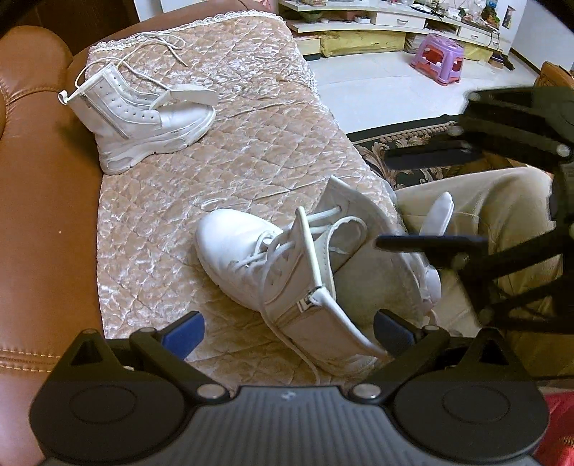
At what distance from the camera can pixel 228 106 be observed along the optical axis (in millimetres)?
515

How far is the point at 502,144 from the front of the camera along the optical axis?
4.49 inches

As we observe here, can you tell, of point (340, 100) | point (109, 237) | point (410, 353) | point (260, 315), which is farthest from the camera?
point (340, 100)

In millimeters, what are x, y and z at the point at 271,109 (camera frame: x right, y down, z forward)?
(-41, -297, 508)

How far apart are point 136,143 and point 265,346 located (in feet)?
1.442

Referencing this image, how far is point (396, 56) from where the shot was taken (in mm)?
1406

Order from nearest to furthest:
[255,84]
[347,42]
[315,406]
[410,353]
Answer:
[315,406]
[410,353]
[255,84]
[347,42]

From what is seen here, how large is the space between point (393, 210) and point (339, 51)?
1493mm

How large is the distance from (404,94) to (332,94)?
43.1cm

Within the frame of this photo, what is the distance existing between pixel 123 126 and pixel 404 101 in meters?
1.317

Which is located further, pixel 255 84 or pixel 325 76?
pixel 325 76

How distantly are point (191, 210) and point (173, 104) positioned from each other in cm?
21.8

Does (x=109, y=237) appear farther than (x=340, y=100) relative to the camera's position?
No

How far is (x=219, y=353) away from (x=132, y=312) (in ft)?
0.501

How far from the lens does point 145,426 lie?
4.3 cm

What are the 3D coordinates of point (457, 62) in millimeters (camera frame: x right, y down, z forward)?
(1136, -1278, 1206)

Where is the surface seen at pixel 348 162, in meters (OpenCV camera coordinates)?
(0.102, -0.156, 0.451)

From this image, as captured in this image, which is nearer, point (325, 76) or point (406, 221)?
point (406, 221)

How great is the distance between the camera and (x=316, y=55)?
1302mm

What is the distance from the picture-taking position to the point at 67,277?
1.002 ft

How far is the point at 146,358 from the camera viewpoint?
74 millimetres

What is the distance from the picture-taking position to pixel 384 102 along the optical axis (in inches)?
45.10

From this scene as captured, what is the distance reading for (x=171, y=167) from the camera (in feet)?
1.478
